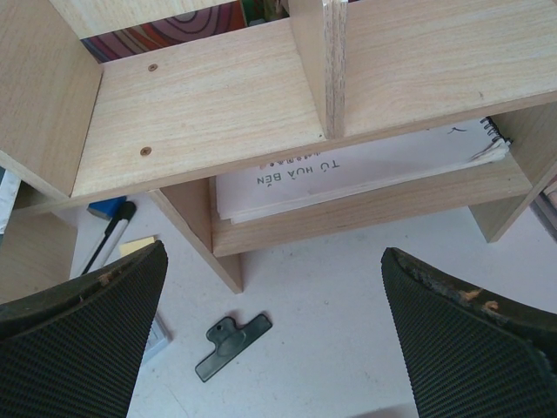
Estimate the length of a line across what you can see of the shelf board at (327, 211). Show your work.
Real size ≈ 30.8 cm
Edge pixels: (212, 231), (526, 178)
Apparent size = √((526 - 212)² + (231 - 178)²) = 318 px
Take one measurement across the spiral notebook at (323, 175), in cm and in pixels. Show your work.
Real size ≈ 28.4 cm
Edge pixels: (217, 201), (500, 134)
Apparent size = √((500 - 217)² + (201 - 134)²) = 291 px
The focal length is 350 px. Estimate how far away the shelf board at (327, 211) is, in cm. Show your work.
Depth = focal length · real size / apparent size = 350 · 30.8 / 318 = 33.9 cm
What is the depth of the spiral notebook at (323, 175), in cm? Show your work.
Depth = focal length · real size / apparent size = 350 · 28.4 / 291 = 34.2 cm
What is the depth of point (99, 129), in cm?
26.4
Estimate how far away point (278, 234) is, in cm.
33.7
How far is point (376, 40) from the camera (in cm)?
26.4
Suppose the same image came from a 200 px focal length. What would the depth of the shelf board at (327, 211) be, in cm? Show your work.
Depth = focal length · real size / apparent size = 200 · 30.8 / 318 = 19.4 cm
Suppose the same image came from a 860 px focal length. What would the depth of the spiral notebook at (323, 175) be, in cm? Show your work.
Depth = focal length · real size / apparent size = 860 · 28.4 / 291 = 83.9 cm
